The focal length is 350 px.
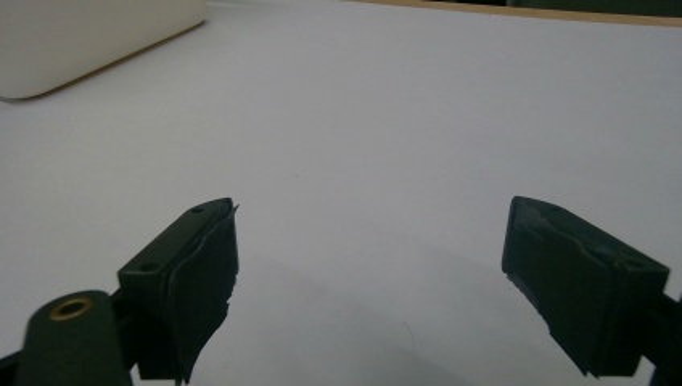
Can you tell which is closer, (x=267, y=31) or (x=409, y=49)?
(x=409, y=49)

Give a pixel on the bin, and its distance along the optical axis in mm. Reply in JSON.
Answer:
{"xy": [81, 41], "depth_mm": 312}

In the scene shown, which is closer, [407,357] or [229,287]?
[229,287]

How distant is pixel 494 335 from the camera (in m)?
0.13

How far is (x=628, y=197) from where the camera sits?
0.574 feet

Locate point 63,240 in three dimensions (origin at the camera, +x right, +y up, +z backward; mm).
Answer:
(-143, -24, -180)

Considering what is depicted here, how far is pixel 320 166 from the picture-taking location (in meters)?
0.21

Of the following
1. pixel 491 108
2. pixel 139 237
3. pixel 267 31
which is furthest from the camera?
pixel 267 31

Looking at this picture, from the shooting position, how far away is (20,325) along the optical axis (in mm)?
141

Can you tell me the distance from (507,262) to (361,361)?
0.210 feet

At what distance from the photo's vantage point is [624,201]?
0.17 m

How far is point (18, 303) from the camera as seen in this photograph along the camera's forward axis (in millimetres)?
154

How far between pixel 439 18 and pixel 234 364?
0.39 meters

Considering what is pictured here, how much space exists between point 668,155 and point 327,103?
21.0 cm

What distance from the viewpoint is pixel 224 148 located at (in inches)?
8.99

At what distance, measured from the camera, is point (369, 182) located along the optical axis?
195mm

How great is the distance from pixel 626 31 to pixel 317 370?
1.317 ft

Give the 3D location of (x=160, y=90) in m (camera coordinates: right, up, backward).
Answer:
(-0.155, 0.089, -0.300)
